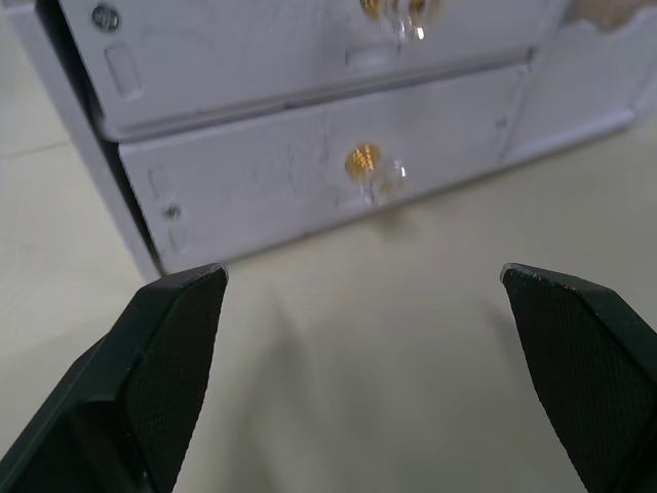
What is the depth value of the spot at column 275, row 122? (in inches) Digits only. 4.7
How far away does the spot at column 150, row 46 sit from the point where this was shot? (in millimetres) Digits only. 92
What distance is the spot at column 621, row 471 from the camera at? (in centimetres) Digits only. 6.1
